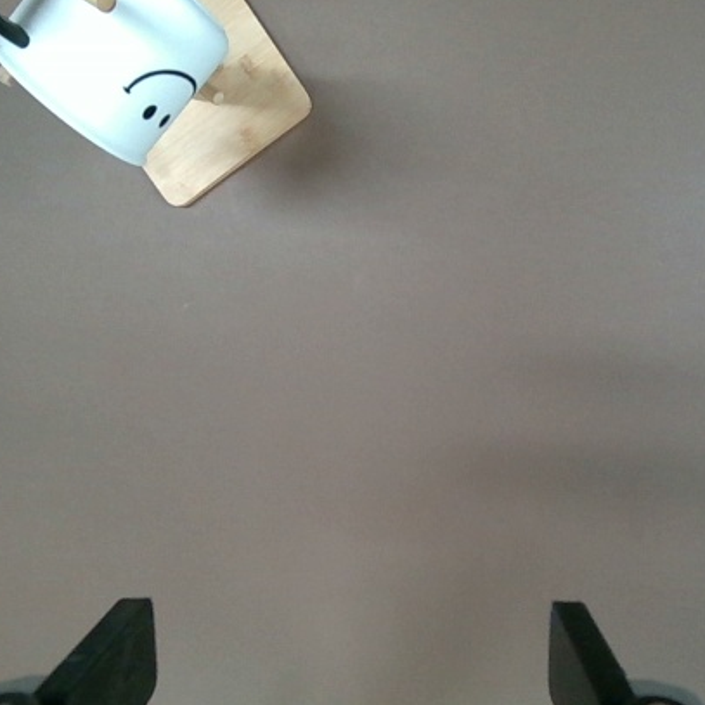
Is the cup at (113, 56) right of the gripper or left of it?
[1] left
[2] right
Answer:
[1] left
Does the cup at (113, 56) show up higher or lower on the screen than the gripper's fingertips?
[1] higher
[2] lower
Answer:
[1] higher
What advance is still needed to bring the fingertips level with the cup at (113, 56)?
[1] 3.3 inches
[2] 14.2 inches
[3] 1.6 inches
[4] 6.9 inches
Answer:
[4] 6.9 inches
